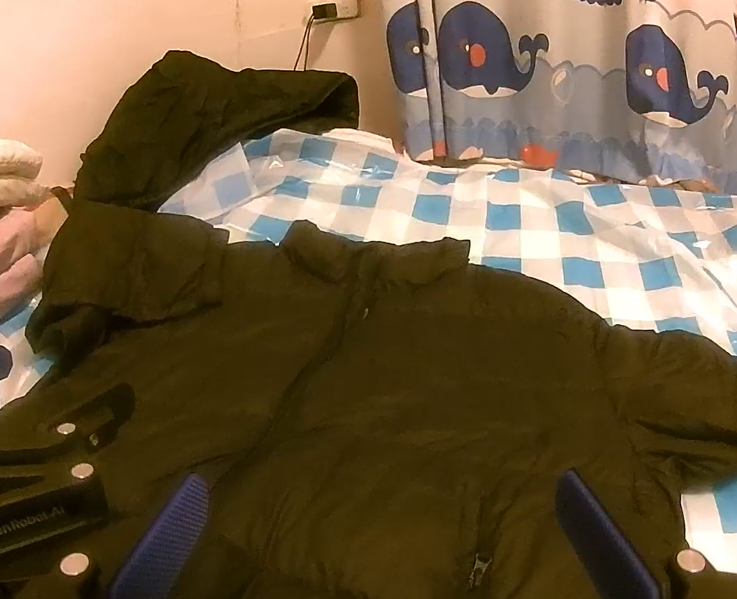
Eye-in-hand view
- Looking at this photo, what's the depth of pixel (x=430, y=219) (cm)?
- approx. 61.2 cm
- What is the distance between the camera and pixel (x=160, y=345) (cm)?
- approx. 37.0 cm
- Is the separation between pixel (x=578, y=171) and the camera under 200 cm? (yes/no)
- yes
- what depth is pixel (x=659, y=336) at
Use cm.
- approx. 32.8 cm
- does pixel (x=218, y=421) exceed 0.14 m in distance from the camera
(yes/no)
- yes
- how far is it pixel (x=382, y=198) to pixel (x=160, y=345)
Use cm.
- approx. 40.7 cm
